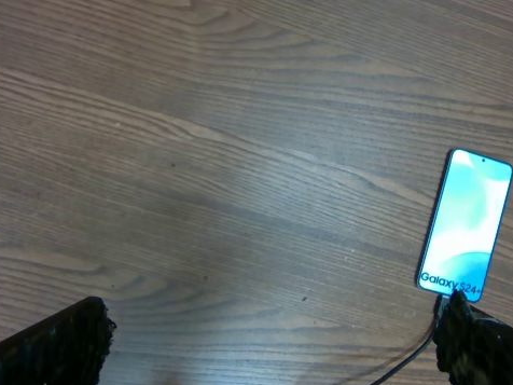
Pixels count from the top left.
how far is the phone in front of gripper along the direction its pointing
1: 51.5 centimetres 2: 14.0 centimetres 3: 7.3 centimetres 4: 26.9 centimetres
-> 4
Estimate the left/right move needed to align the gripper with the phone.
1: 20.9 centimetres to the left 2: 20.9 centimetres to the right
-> 2
